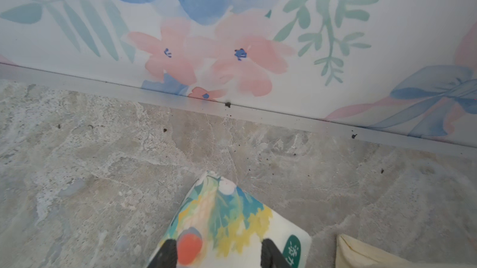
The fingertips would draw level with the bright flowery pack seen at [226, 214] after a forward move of 30 millimeters.
